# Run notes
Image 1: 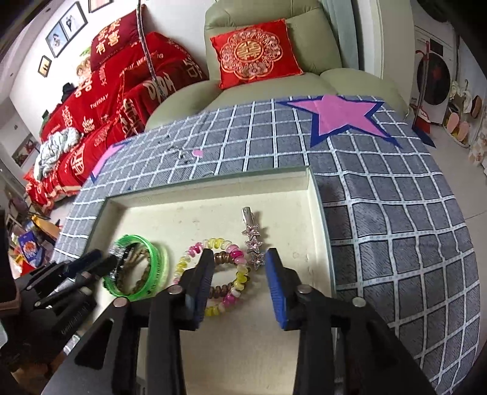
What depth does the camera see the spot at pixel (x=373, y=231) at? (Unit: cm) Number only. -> 14.5
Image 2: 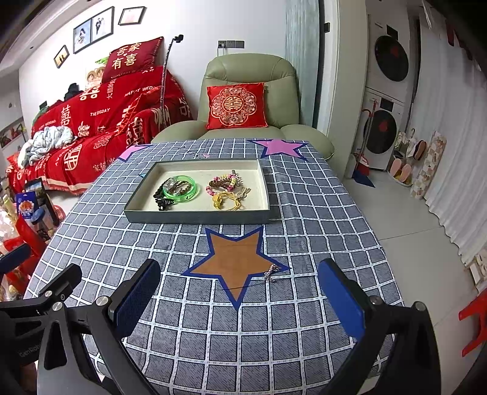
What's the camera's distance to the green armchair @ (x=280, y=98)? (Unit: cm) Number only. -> 118.4
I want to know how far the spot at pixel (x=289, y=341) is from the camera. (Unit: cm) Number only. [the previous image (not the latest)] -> 11.7
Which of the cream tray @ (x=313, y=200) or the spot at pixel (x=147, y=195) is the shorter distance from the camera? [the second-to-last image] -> cream tray @ (x=313, y=200)
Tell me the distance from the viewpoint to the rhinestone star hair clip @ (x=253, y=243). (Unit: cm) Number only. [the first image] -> 16.6
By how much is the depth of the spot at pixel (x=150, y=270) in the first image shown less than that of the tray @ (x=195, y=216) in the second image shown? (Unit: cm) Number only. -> 16.5
